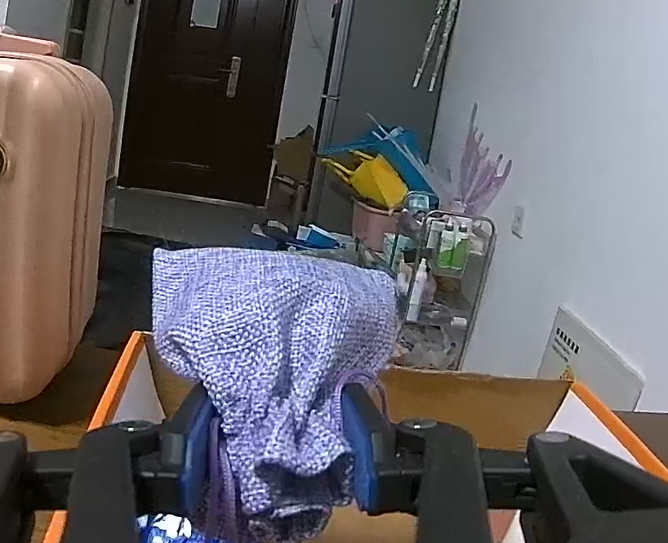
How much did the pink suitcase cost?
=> The photo doesn't show what the suitcase cost, so I can't tell.
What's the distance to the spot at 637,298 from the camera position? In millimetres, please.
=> 1171 mm
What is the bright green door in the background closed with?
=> The door isn't bright green; it is dark brown and has a metal handle.
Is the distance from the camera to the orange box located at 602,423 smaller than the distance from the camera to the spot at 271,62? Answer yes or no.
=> yes
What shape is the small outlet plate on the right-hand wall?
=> It is roughly rectangular.
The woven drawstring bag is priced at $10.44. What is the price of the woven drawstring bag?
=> $10.44
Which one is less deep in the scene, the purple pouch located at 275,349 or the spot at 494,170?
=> the purple pouch located at 275,349
